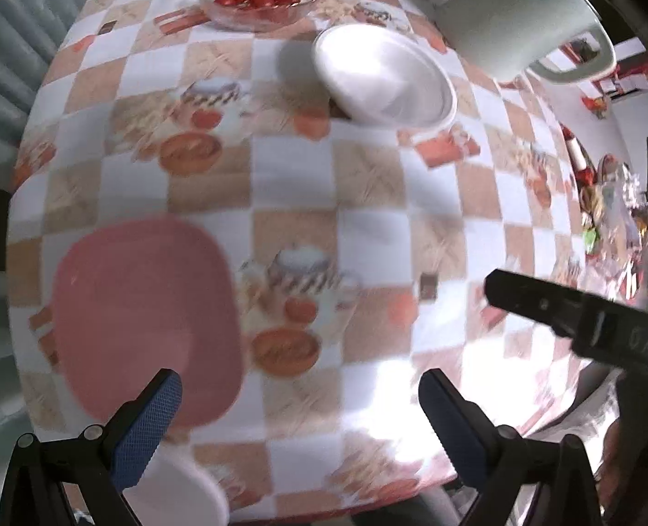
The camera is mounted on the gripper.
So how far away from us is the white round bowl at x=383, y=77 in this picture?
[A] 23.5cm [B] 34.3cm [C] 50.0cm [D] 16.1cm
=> [A] 23.5cm
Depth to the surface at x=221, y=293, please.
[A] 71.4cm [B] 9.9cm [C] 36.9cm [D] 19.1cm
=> [D] 19.1cm
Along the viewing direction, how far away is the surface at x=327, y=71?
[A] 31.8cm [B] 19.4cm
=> [B] 19.4cm
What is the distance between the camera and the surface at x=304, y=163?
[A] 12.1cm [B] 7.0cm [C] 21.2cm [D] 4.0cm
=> [C] 21.2cm
